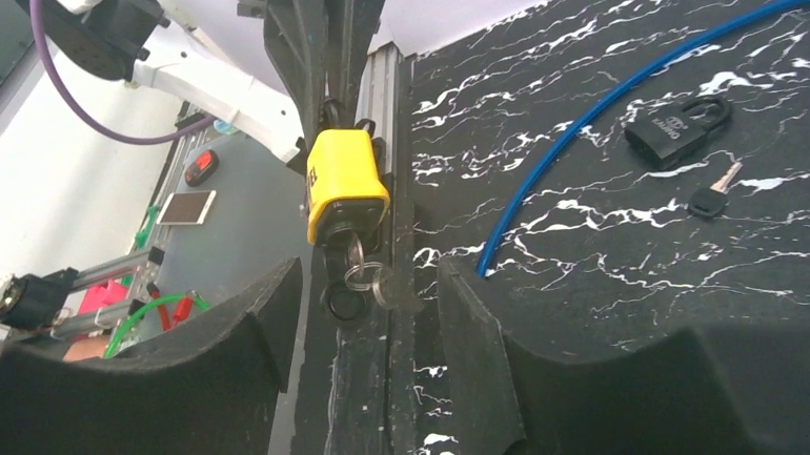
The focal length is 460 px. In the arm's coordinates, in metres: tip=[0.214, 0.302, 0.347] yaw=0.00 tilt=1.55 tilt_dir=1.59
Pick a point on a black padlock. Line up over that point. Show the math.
Black padlock: at (677, 131)
Going straight down, the gripper lands at: (561, 440)
Error right in the picture: about 0.179 m
Error up in the picture: about 0.242 m
Picture right, in the arm's axes = (cos(yaw), sin(yaw)) = (cos(0.00), sin(0.00)) = (1.000, 0.000)
Picture up, in the arm's axes = (-sin(yaw), cos(yaw)) = (0.000, 1.000)
Move = error right * picture right + error up * picture up = 0.179 * (1.000, 0.000) + 0.242 * (0.000, 1.000) = (0.179, 0.242) m
Target = tip + move = (0.214, 0.302) + (0.179, 0.242) = (0.393, 0.544) m
Length of the move = sqrt(0.179^2 + 0.242^2) = 0.301 m
Already lined up (within 0.02 m)? 0.301 >= 0.02, so no
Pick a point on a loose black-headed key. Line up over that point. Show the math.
Loose black-headed key: at (712, 199)
Going straight down, the gripper lands at: (561, 440)
Error right in the picture: about 0.181 m
Error up in the picture: about 0.174 m
Picture right, in the arm's axes = (cos(yaw), sin(yaw)) = (cos(0.00), sin(0.00)) = (1.000, 0.000)
Picture up, in the arm's axes = (-sin(yaw), cos(yaw)) = (0.000, 1.000)
Move = error right * picture right + error up * picture up = 0.181 * (1.000, 0.000) + 0.174 * (0.000, 1.000) = (0.181, 0.174) m
Target = tip + move = (0.214, 0.302) + (0.181, 0.174) = (0.395, 0.476) m
Length of the move = sqrt(0.181^2 + 0.174^2) = 0.251 m
Already lined up (within 0.02 m)? 0.251 >= 0.02, so no
